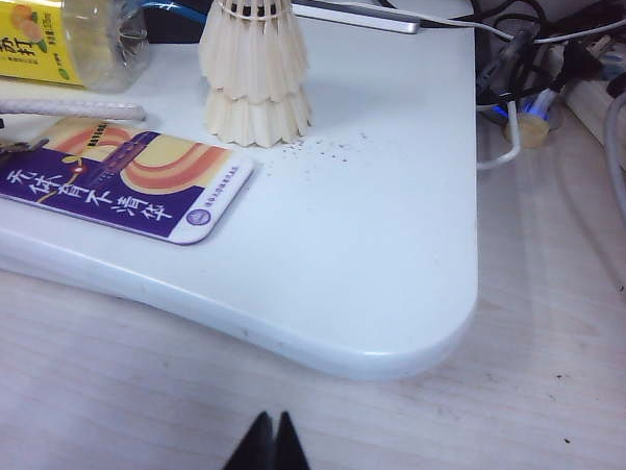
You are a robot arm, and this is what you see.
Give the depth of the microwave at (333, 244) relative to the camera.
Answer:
This image doesn't seem to have a microwave in it.
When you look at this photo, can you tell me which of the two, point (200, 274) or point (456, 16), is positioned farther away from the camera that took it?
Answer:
Between point (200, 274) and point (456, 16), the more distant from the lens is point (456, 16).
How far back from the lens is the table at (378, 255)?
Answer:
The depth at the table at (378, 255) is 20.4 cm.
